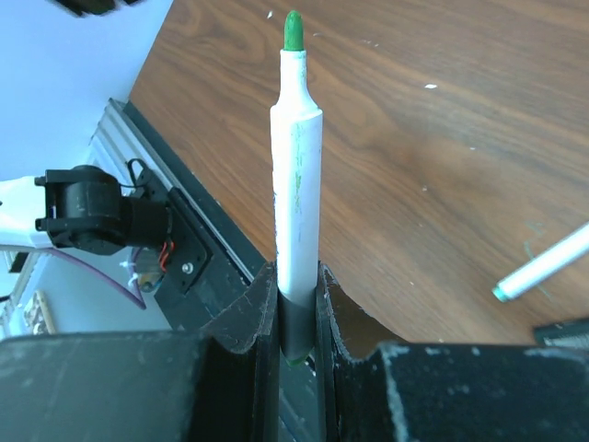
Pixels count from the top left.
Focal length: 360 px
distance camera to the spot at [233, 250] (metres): 0.42
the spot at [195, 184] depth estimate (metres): 0.47
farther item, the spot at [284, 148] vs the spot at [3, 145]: spot at [3, 145]
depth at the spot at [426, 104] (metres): 0.31
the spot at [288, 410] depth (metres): 0.35
